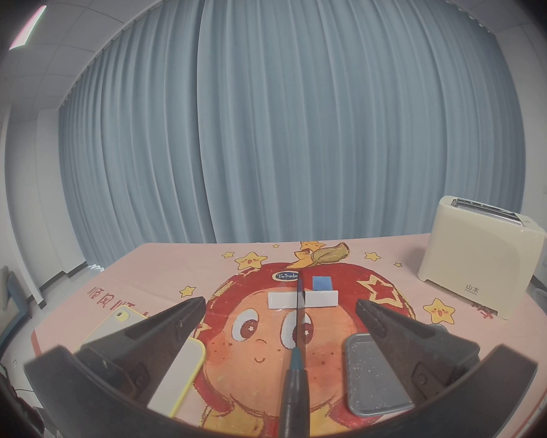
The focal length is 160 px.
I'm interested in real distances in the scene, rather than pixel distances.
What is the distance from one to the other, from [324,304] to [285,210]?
76.0 cm

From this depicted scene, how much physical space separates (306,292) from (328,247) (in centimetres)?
20.8

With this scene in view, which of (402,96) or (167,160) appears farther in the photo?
(167,160)

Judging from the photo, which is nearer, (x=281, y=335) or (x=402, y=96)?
(x=281, y=335)

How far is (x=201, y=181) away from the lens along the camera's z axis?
97.0cm

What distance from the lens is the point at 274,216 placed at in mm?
983

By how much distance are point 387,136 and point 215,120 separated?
3.374ft

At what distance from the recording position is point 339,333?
0.184m

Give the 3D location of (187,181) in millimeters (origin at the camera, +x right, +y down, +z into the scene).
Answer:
(-569, -247, 975)

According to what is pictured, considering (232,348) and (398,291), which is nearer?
(232,348)

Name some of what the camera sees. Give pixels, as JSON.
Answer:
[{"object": "knife", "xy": [293, 386]}]

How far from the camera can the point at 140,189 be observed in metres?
1.086

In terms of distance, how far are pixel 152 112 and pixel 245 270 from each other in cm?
130.8

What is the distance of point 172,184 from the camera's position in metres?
0.994

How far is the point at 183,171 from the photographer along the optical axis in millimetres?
959

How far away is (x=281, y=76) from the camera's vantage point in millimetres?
717

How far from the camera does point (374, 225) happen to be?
35.29 inches

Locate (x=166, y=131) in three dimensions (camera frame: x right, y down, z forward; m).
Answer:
(-0.721, -0.586, 0.880)
